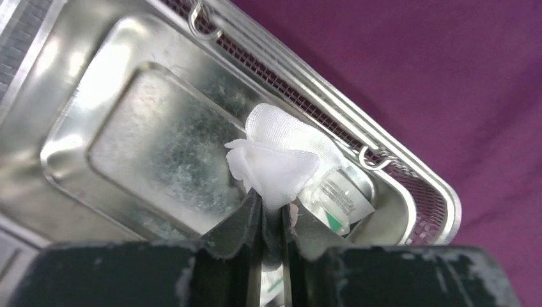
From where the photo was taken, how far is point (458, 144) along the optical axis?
0.212 meters

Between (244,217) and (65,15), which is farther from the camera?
(65,15)

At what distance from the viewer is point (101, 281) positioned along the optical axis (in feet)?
0.100

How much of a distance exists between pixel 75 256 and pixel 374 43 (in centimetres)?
20.6

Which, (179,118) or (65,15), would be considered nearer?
(65,15)

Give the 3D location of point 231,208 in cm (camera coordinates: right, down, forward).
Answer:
(-3.2, 4.0, 20.5)

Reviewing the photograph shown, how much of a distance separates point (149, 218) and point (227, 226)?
0.144 meters

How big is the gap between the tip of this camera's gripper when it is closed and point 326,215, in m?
0.075

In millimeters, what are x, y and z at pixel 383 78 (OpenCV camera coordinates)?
(78, -54, 198)

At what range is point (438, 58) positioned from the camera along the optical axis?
197 millimetres

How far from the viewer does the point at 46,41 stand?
140mm

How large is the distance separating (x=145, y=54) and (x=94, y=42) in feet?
0.094

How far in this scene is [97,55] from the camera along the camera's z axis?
0.174m

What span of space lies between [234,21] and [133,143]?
0.119 m

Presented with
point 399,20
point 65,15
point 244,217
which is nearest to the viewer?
point 244,217

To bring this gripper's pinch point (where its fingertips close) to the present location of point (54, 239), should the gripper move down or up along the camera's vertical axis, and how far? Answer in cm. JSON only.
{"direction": "down", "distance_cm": 3.3}

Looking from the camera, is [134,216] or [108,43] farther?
[134,216]

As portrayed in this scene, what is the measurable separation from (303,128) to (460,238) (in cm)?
19.0

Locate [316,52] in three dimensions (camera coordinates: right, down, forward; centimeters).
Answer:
(2.8, -7.1, 19.2)

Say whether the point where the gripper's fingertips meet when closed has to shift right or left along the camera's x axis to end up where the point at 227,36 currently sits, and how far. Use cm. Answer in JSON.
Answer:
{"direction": "left", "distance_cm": 2.0}

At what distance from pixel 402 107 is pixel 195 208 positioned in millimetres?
170

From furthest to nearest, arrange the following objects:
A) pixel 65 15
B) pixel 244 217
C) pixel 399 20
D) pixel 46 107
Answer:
pixel 399 20 > pixel 46 107 > pixel 65 15 > pixel 244 217

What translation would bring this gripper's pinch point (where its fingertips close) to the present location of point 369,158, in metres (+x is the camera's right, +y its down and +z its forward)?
(0.054, -0.016, 0.002)

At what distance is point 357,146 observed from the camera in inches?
5.95

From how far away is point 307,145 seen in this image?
5.42 inches

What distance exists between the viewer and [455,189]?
0.220 m

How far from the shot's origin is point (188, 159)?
0.197m
